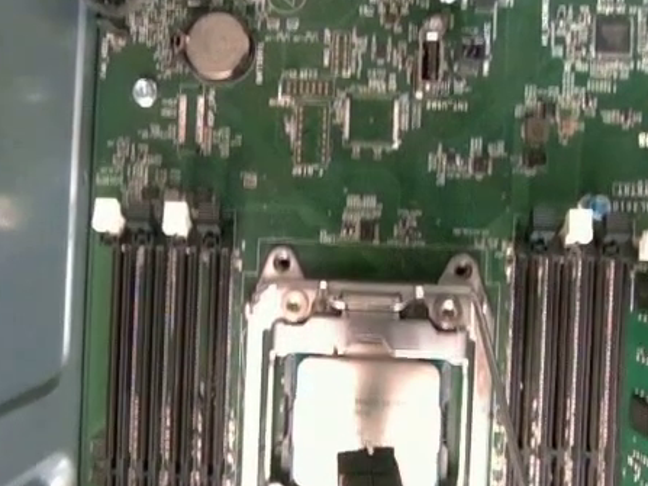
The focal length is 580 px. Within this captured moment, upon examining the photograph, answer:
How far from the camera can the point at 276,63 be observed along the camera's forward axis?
0.181 m

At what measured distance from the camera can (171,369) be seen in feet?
0.592

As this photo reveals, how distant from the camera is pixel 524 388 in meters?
0.174

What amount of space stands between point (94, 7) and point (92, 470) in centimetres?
14.1

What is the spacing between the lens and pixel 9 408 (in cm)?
15.0

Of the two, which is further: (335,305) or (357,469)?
(335,305)

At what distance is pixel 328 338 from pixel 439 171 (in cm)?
6.2

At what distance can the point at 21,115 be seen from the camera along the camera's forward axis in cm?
15.1

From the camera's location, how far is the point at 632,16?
0.573ft

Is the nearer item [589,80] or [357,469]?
[357,469]

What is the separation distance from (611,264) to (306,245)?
9.1cm

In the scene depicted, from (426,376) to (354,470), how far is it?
4.3 cm

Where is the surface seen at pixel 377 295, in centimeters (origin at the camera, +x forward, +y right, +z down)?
(17.4, 1.6, 1.6)

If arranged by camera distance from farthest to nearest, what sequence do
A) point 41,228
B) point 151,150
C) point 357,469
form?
point 151,150
point 41,228
point 357,469

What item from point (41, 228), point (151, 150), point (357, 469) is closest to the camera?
point (357, 469)

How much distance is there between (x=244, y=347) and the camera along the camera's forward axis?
180 mm

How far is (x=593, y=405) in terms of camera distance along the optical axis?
17.1 cm

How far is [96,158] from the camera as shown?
7.26 inches

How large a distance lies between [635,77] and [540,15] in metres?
0.035

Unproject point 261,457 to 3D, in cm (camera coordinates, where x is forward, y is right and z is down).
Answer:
(18.0, -1.9, 6.7)

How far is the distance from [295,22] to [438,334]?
10.6cm

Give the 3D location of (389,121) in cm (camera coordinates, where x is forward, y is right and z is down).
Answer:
(17.9, 2.0, -3.8)
